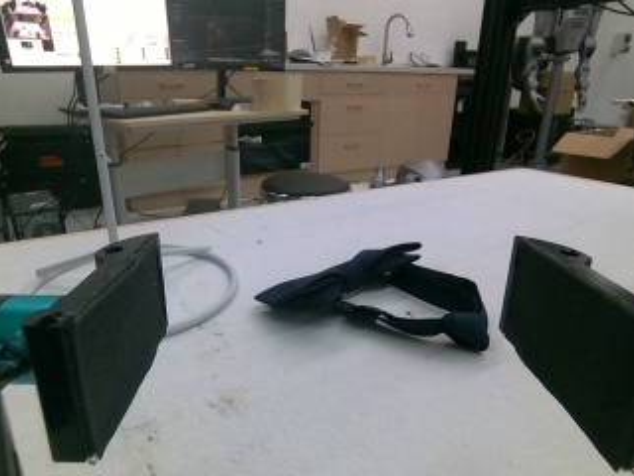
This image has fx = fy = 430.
Question: Which is closer to where the photo was taken from, the spot at 36,125 or the spot at 236,221? Reply in plain English.
Answer: Between the spot at 36,125 and the spot at 236,221, the lens is nearest to the spot at 236,221.

Question: Let me know the depth of the spot at 183,74. I need it in metres. Reply in plain English.
Answer: The picture puts the spot at 183,74 at a depth of 2.41 m.

Question: Compared to the spot at 10,326, how much farther from the lens is the spot at 339,24? I need it in metres. Reply in plain English.
Answer: How much farther the spot at 339,24 is than the spot at 10,326 from the camera: 3.14 m.

Question: I'd like the distance from the camera to the spot at 436,260. I need it in metres. Reply in plain English.
Answer: The spot at 436,260 appears at a camera distance of 0.35 m.

Question: How far does the spot at 597,177 lie from the point of view of this shot? I need it in metres. Reply in plain English.
Answer: The spot at 597,177 is at a depth of 2.06 m.

Question: distance from the spot at 339,24 to the spot at 183,74? I need it in metres. Reply in plain English.
Answer: The spot at 339,24 and the spot at 183,74 sit about 1.39 m from each other.

Question: I'd like to know the distance between the spot at 597,177 and the spot at 36,125. I need it in metres. Reply in plain English.
Answer: A string stretched from the spot at 597,177 to the spot at 36,125 would measure 2.94 m.

